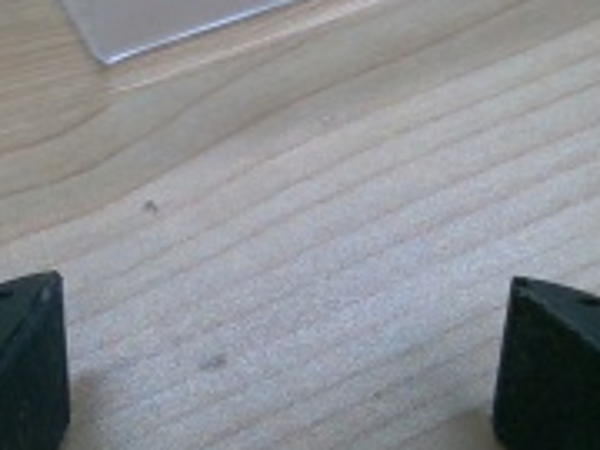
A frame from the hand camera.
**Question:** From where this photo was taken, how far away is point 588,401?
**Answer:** 9.4 centimeters.

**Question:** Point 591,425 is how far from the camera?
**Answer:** 9.3 centimeters.

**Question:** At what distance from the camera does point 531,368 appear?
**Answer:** 11.3 centimeters.

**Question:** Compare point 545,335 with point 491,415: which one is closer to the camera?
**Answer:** Point 545,335.

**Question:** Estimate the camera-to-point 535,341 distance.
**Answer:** 11.1 centimeters.

